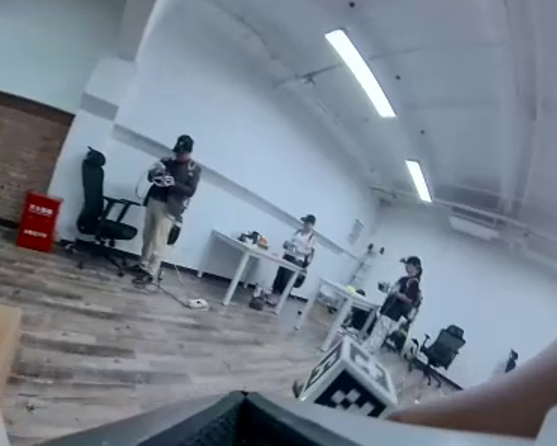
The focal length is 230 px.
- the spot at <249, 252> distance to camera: 2.7 metres
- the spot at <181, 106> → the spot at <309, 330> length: 3.5 metres
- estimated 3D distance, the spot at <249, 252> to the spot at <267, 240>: 1.3 metres
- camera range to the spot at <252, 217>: 3.7 metres
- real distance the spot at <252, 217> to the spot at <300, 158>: 1.4 metres
